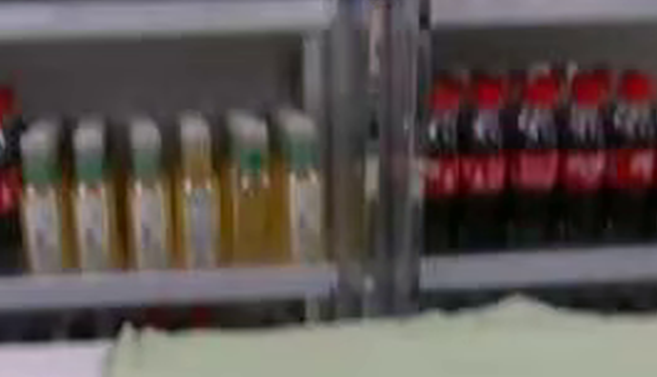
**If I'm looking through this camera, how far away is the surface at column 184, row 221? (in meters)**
1.117

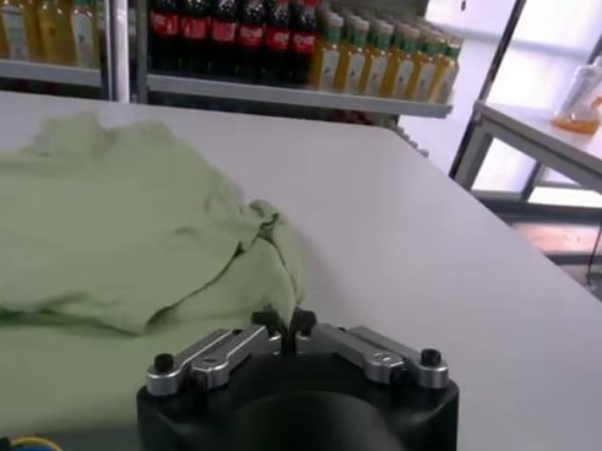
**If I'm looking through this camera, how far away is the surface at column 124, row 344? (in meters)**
0.227

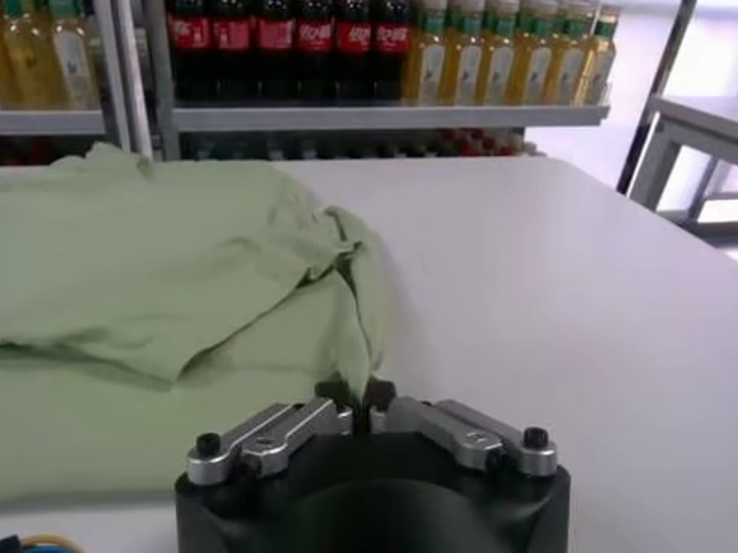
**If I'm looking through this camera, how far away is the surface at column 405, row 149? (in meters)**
1.197

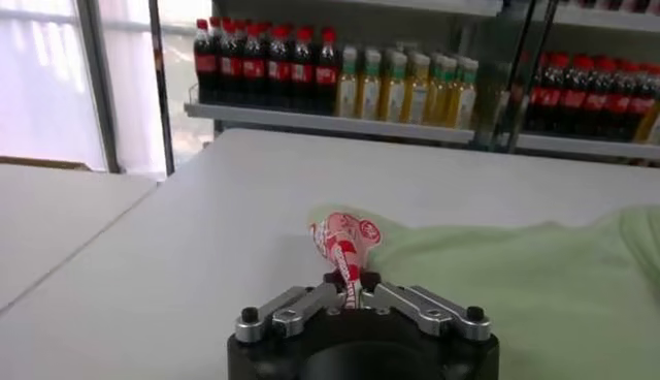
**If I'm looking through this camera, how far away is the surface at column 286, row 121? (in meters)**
1.038

